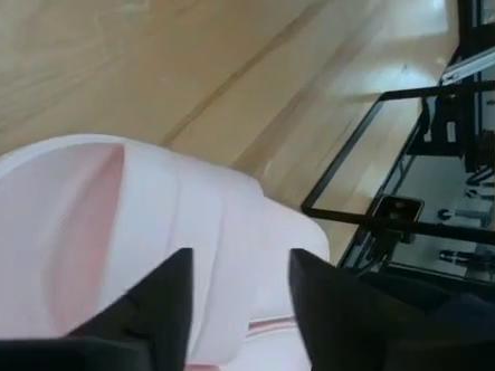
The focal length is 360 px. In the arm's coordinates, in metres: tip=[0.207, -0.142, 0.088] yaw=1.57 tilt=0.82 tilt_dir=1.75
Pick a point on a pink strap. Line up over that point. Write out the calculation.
Pink strap: pixel (210, 225)
Spot straight below the gripper: (150, 235)
Offset right in the picture ≈ 0.027 m
Offset up in the picture ≈ 0.000 m
Picture right, in the arm's axes = (cos(yaw), sin(yaw)) = (cos(1.57), sin(1.57)) = (0.001, 1.000)
Picture up, in the arm's axes = (-sin(yaw), cos(yaw)) = (-1.000, 0.001)
Move = offset right × picture right + offset up × picture up = 0.027 × (0.001, 1.000) + 0.000 × (-1.000, 0.001) = (0.000, 0.027) m
New position = tip + move = (0.207, -0.142) + (0.000, 0.027) = (0.207, -0.115) m
Length of the move = √(0.000² + 0.027²) = 0.027 m
Lined up before moving (within 0.02 m)? 0.027 ≥ 0.02, so no
